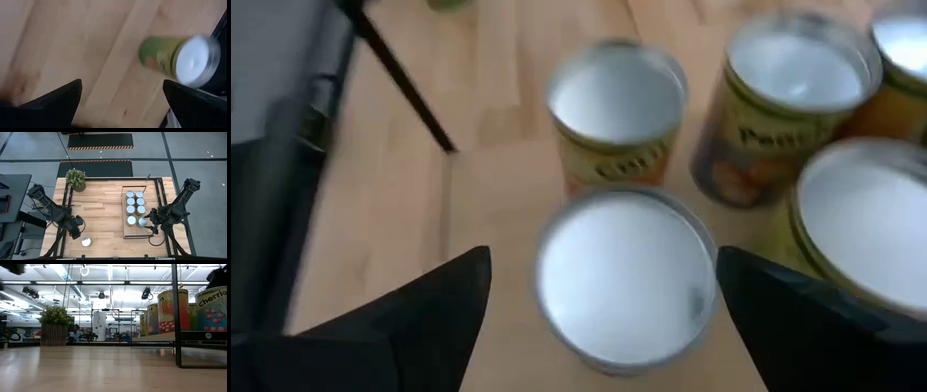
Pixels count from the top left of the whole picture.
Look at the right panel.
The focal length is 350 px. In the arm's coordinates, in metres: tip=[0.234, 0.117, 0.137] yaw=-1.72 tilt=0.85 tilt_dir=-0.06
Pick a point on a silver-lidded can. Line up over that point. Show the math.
Silver-lidded can: pixel (624, 278)
Going straight down, the gripper lands at: (611, 279)
Error right in the image ≈ 0.004 m
Error up in the image ≈ 0.000 m
Image right, in the arm's axes = (cos(yaw), sin(yaw)) = (cos(-1.72), sin(-1.72)) = (-0.149, -0.989)
Image up, in the arm's axes = (-sin(yaw), cos(yaw)) = (0.989, -0.149)
Move = error right * image right + error up * image up = 0.004 * (-0.149, -0.989) + 0.000 * (0.989, -0.149) = (-0.001, -0.004) m
Target = tip + move = (0.234, 0.117) + (-0.001, -0.004) = (0.233, 0.113) m
Length of the move = sqrt((-0.001)^2 + (-0.004)^2) = 0.004 m
Already lined up (within 0.02 m)? 0.004 < 0.02, so yes
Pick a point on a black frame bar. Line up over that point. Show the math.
Black frame bar: pixel (394, 72)
Going straight down, the gripper lands at: (611, 279)
Error right in the image ≈ -0.123 m
Error up in the image ≈ 0.128 m
Image right, in the arm's axes = (cos(yaw), sin(yaw)) = (cos(-1.72), sin(-1.72)) = (-0.149, -0.989)
Image up, in the arm's axes = (-sin(yaw), cos(yaw)) = (0.989, -0.149)
Move = error right * image right + error up * image up = -0.123 * (-0.149, -0.989) + 0.128 * (0.989, -0.149) = (0.145, 0.103) m
Target = tip + move = (0.234, 0.117) + (0.145, 0.103) = (0.379, 0.220) m
Length of the move = sqrt(0.145^2 + 0.103^2) = 0.178 m
Already lined up (within 0.02 m)? 0.178 >= 0.02, so no
